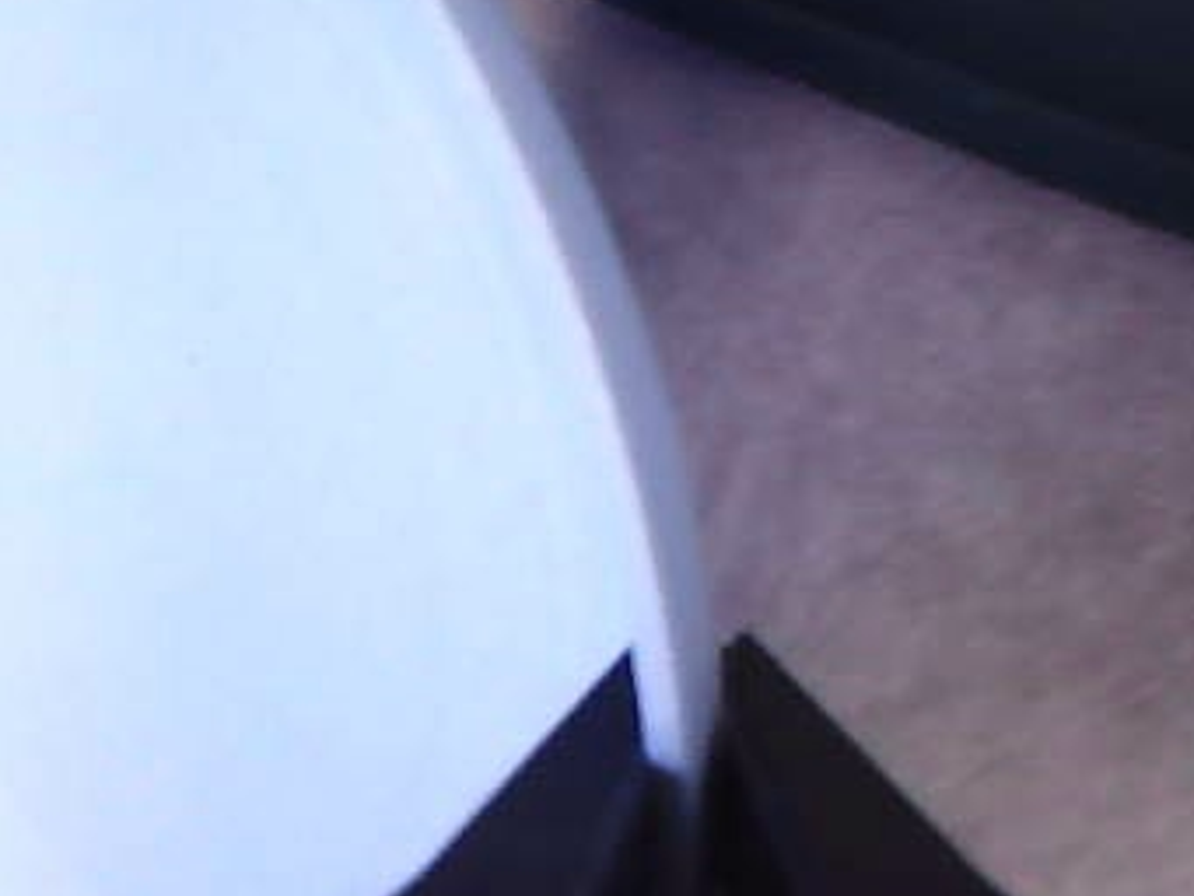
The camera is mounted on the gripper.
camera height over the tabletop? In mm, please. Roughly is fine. 286
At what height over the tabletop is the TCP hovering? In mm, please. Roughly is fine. 167
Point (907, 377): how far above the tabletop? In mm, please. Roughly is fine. 0
